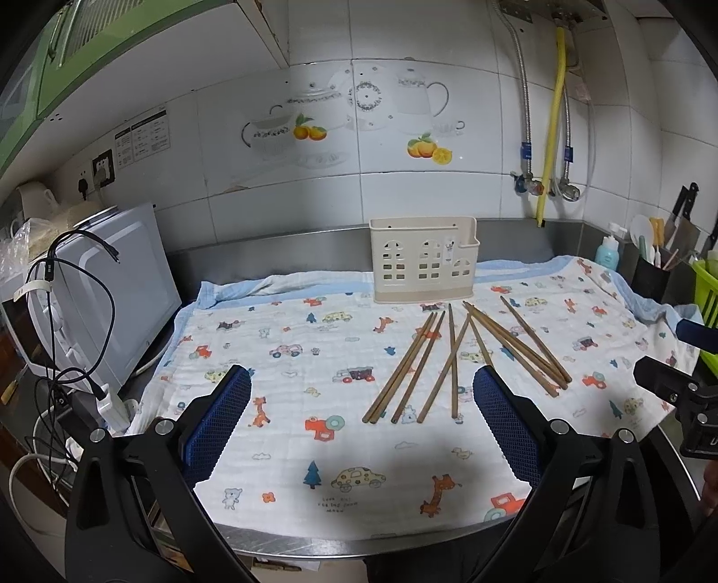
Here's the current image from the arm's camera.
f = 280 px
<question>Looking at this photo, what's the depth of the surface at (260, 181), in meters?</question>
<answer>0.507 meters.</answer>
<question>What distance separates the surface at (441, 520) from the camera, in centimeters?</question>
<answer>17.3 centimeters.</answer>
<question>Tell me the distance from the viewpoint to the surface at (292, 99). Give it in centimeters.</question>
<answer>43.5 centimeters.</answer>
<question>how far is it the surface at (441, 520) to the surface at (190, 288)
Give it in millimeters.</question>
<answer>649 millimeters.</answer>
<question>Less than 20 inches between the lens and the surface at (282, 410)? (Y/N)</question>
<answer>Y.</answer>
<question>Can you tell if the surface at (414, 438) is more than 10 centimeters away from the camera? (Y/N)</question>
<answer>Y.</answer>
